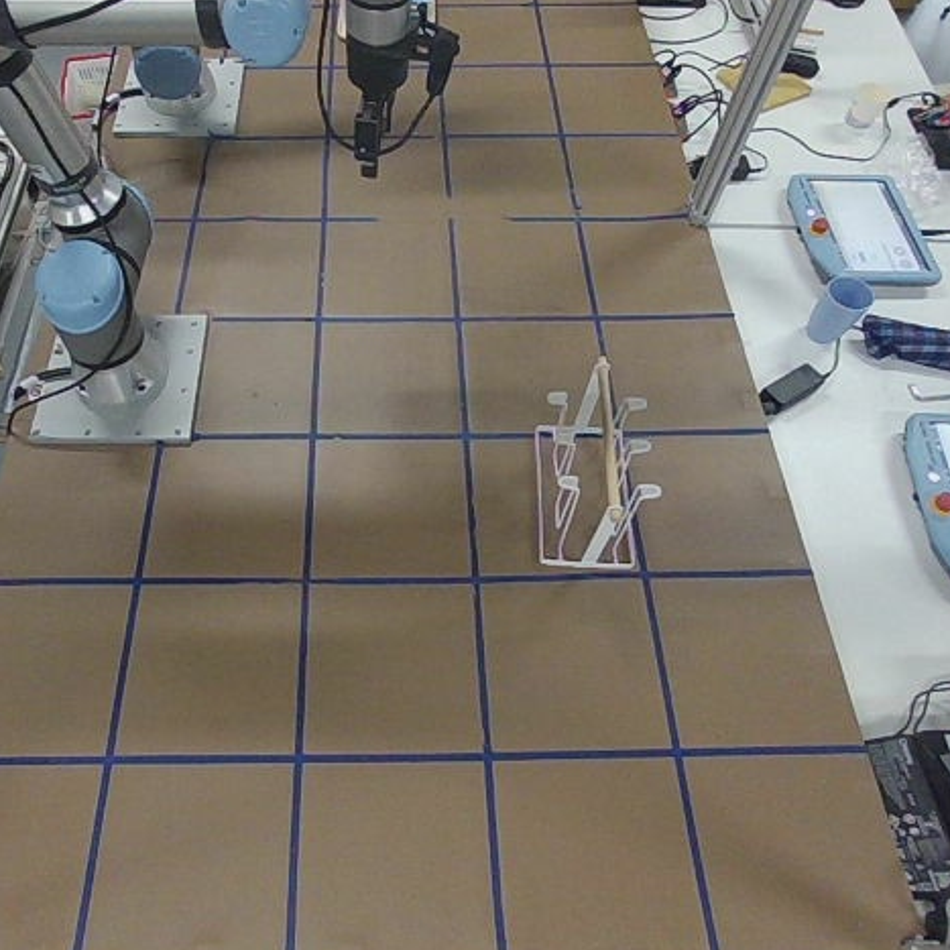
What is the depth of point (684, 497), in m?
1.119
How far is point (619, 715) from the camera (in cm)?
96.7
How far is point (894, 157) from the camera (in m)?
1.607
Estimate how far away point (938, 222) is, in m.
1.508
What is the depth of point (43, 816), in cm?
91.3
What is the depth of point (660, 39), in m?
1.829
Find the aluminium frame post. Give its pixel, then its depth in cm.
(782, 37), 109.7 cm
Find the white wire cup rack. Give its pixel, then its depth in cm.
(586, 501), 111.8 cm
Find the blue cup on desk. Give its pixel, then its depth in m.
(847, 300), 1.312 m
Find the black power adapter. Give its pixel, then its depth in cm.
(806, 379), 129.9 cm
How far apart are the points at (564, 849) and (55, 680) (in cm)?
68.0
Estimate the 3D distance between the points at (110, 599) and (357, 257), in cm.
73.5
